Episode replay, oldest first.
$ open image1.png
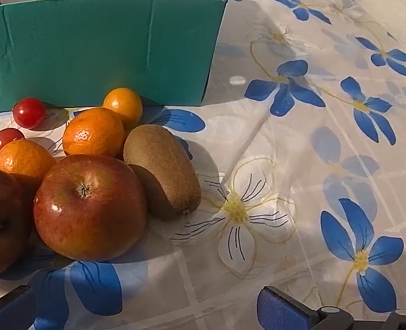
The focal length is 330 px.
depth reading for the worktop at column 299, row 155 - 29.4 cm
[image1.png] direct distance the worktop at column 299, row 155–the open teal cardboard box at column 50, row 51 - 22.0 cm
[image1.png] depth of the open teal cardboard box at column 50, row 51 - 21.9 cm
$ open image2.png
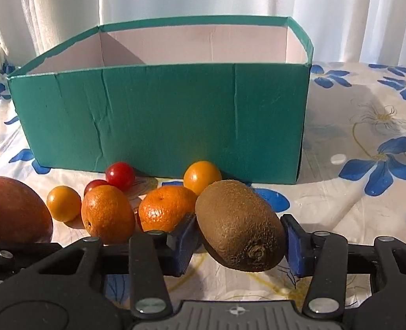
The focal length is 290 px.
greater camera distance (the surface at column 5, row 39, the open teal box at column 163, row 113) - The surface at column 5, row 39
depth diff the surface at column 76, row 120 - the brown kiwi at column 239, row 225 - 12.9 cm
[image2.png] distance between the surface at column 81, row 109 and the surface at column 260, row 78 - 15.0 cm
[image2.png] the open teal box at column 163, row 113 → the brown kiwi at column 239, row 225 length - 13.2 cm
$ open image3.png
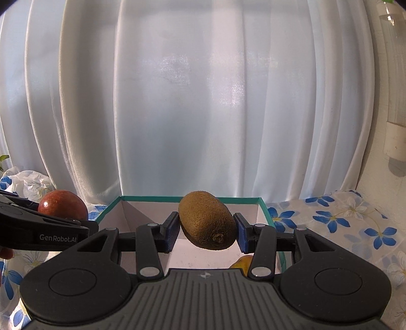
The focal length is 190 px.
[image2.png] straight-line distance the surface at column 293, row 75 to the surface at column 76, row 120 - 18.3 cm
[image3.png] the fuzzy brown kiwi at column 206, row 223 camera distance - 11.1 cm
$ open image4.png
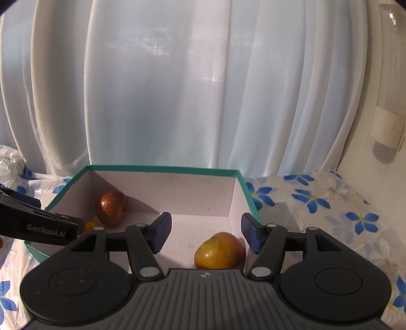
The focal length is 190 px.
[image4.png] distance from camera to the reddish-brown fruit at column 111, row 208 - 28.6 cm
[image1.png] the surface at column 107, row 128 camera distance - 22.2 cm
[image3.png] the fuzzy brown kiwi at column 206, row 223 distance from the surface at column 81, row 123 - 42.7 cm
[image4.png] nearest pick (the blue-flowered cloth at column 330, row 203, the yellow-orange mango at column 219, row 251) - The yellow-orange mango
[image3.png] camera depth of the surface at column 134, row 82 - 34.7 cm
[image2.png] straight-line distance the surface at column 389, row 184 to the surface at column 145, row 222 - 21.2 cm
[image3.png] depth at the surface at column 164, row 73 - 35.4 cm
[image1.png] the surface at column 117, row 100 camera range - 25.1 cm
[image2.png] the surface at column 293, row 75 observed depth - 18.4 cm
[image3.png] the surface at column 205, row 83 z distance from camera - 37.1 cm
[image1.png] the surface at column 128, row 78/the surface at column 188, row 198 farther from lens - The surface at column 128, row 78
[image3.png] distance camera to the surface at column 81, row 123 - 37.6 cm
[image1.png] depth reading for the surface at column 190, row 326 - 19.0 cm
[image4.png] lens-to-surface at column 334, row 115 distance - 41.3 cm
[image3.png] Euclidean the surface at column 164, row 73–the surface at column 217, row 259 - 38.5 cm
